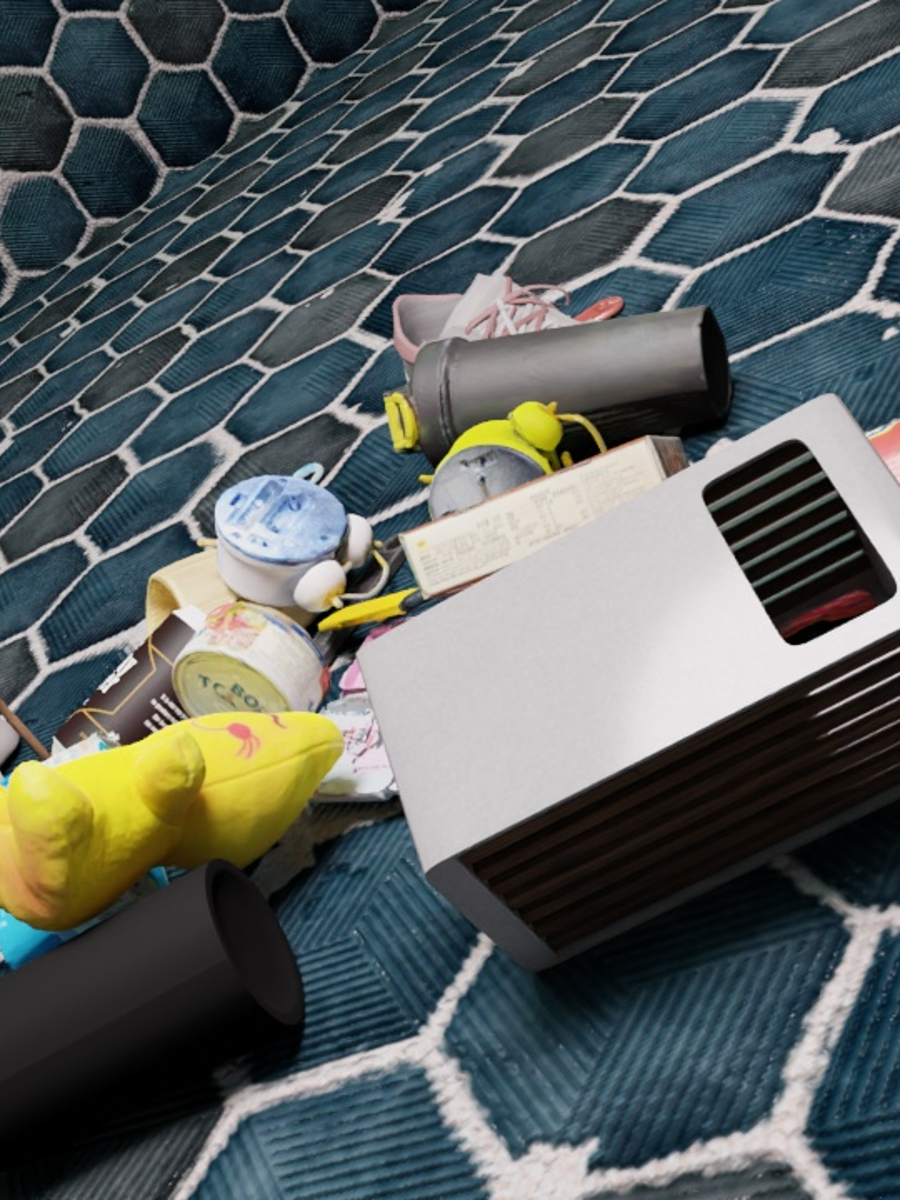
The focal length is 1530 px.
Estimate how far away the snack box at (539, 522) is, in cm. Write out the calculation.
Opposite edges: (410, 570), (686, 460)
Physical size across the line of sight ≈ 16.6 cm
Size in pixels = √((686 − 410)² + (570 − 460)²) = 297 px
Distance from the camera = focal length × physical size / size in pixels = 1530 × 16.6 / 297 = 85.5 cm
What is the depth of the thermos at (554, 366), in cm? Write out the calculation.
Opposite edges: (385, 410), (729, 366)
Physical size across the line of sight ≈ 22.7 cm
Size in pixels = √((729 − 385)² + (410 − 366)²) = 347 px
Distance from the camera = focal length × physical size / size in pixels = 1530 × 22.7 / 347 = 100.1 cm
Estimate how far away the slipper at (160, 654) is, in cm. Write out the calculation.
Opposite edges: (208, 540), (68, 759)
Physical size across the line of sight ≈ 18.0 cm
Size in pixels = √((208 − 68)² + (759 − 540)²) = 260 px
Distance from the camera = focal length × physical size / size in pixels = 1530 × 18.0 / 260 = 105.9 cm
